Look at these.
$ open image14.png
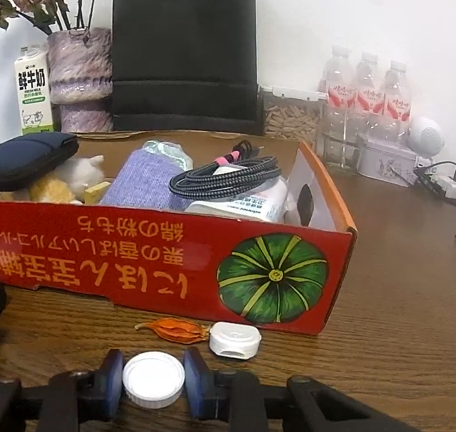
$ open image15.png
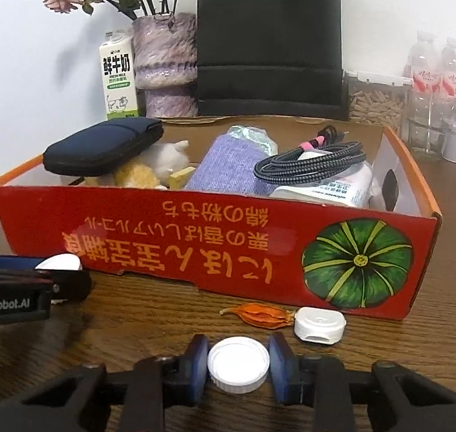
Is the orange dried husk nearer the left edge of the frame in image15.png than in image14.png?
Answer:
no
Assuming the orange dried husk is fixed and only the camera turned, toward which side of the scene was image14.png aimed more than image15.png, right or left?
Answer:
right
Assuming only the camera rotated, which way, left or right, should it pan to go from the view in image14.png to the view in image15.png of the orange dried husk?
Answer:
left
